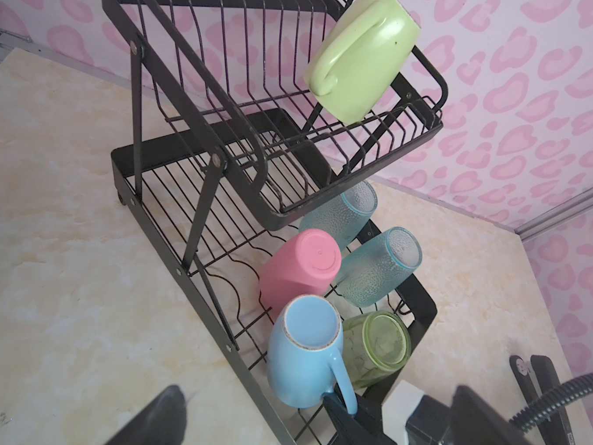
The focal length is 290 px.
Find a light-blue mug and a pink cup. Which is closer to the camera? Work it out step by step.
Light-blue mug: at (307, 367), depth ≈ 27.9 cm
Pink cup: at (301, 270), depth ≈ 31.6 cm
Depths: 27.9 < 31.6
Closer to the camera: light-blue mug
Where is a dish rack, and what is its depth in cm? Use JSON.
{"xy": [228, 109], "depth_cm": 16.2}
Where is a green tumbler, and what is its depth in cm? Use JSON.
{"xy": [377, 339], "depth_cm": 33.1}
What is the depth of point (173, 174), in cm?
42.4
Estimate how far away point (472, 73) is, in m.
0.494
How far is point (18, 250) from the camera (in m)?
0.318
